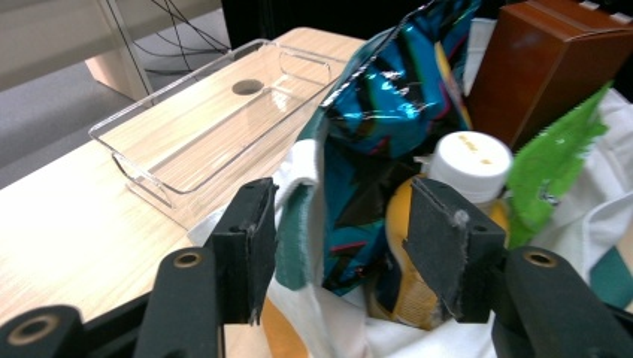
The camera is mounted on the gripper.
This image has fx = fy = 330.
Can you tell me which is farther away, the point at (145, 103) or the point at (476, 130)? point at (145, 103)
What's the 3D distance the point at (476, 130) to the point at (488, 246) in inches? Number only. 7.5
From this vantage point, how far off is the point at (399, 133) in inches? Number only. 6.4
